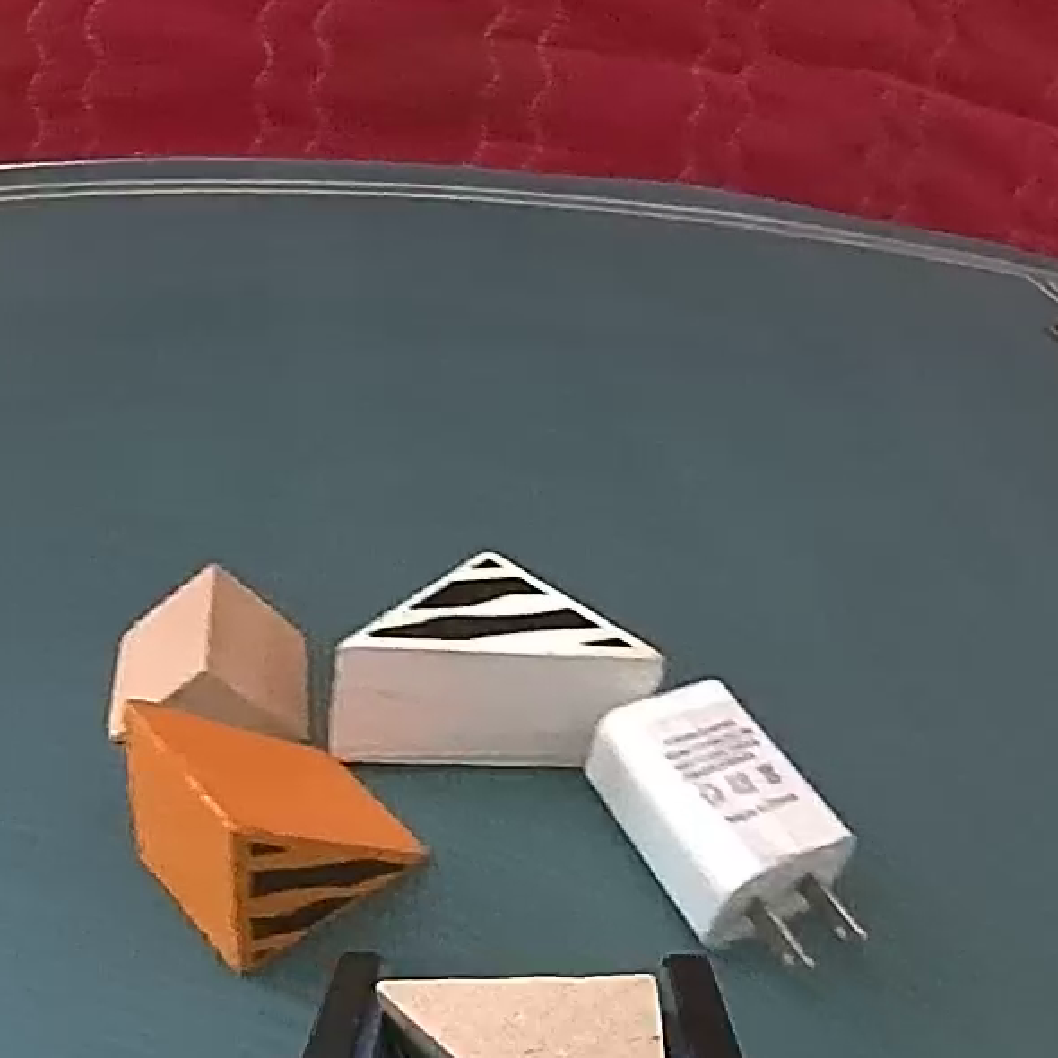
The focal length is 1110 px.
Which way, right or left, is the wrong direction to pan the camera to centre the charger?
left

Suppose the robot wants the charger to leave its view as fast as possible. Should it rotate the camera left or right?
left

